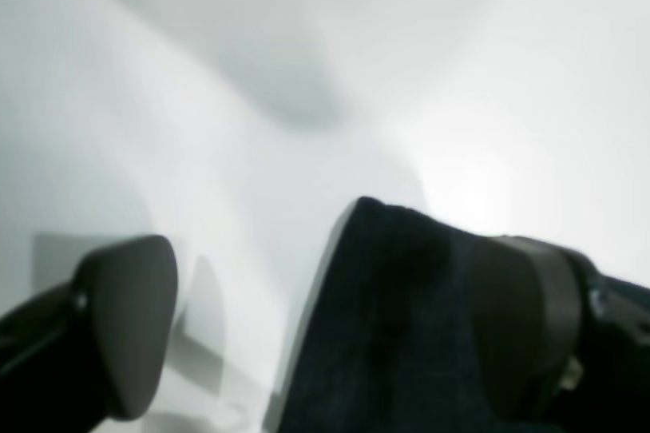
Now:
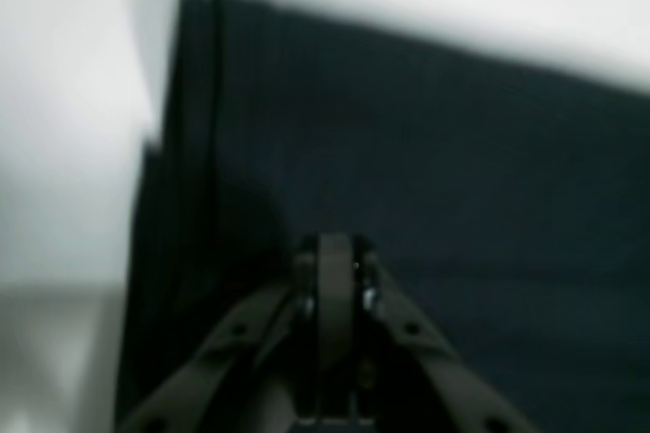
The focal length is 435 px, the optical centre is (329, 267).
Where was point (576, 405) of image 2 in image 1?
out of view
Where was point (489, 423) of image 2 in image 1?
on the gripper
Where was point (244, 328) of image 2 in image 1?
on the gripper
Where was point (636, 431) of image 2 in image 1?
out of view
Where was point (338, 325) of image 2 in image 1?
moved
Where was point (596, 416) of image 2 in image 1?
out of view
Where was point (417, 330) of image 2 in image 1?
on the gripper
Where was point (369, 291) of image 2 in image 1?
on the gripper
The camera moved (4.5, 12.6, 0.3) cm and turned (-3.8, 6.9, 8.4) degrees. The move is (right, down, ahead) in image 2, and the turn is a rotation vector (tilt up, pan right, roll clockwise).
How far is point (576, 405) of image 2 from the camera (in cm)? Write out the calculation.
In image 1: out of view, so can't triangulate
Depth by eye ≈ 16.6 cm
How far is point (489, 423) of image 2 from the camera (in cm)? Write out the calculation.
In image 1: it moves with the camera, so can't triangulate
Depth by eye ≈ 6.3 cm
